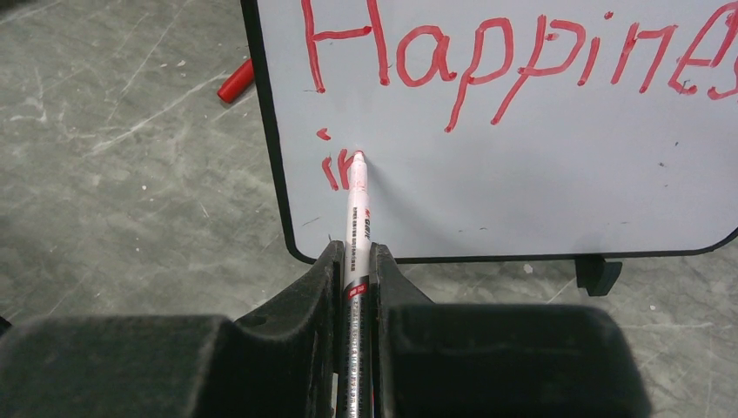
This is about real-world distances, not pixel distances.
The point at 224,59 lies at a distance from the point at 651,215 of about 32.3 centimetres.
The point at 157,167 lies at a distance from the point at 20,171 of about 9.5 centimetres.
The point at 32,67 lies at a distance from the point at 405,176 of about 30.5 centimetres.
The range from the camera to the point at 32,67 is 28.6 centimetres.
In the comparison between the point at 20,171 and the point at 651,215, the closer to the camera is the point at 651,215.
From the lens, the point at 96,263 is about 25.7 centimetres away.
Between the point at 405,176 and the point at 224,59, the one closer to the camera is the point at 405,176.
